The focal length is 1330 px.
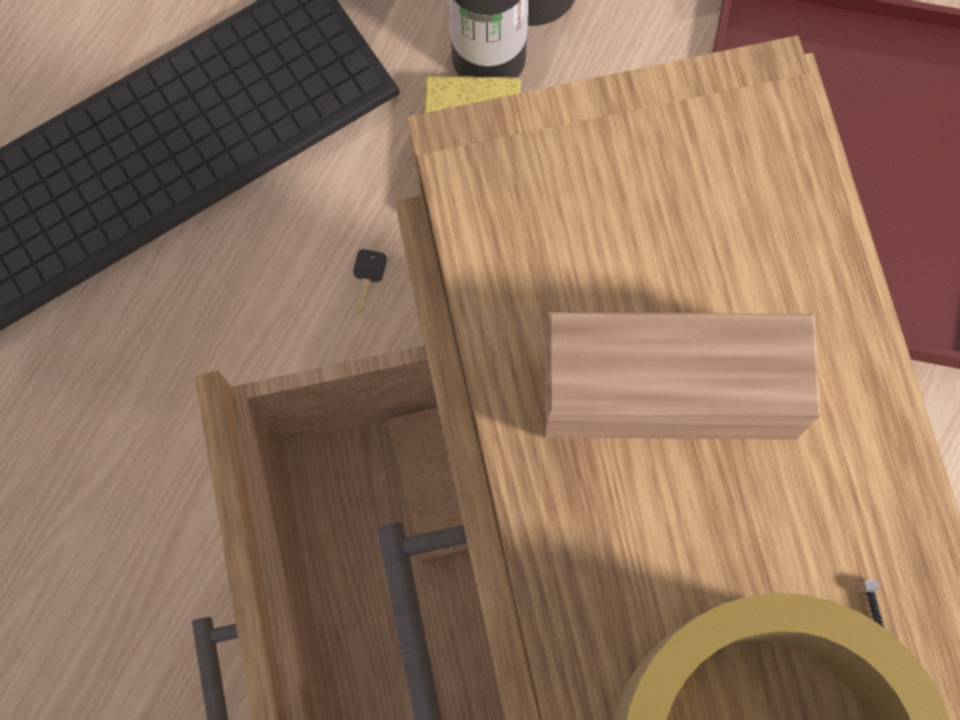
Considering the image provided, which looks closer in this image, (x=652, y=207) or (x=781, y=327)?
(x=781, y=327)

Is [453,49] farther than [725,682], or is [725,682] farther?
[453,49]

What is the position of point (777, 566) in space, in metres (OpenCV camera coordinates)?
(0.101, 0.070, 0.451)

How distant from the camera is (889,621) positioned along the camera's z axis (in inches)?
17.56

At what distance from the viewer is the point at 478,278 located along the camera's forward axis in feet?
1.579

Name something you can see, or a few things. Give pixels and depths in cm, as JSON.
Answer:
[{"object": "keyboard", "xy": [176, 141], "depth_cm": 103.7}, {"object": "block", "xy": [680, 375], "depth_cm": 43.1}]

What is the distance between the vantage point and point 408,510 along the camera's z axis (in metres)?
0.788

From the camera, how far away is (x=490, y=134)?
49.6cm

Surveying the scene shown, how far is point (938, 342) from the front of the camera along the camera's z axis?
0.997 meters

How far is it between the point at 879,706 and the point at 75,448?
28.19 inches

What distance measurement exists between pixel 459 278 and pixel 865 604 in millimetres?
180

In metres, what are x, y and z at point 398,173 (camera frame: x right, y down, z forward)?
(-0.064, -0.147, 1.045)

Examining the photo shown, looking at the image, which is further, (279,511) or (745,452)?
(279,511)

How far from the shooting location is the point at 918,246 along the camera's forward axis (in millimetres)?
1018

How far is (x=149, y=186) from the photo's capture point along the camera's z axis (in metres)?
1.028

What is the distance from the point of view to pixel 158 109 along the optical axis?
104.5 centimetres

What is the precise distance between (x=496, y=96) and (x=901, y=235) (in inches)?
12.98

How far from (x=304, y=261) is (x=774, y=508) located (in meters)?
0.630
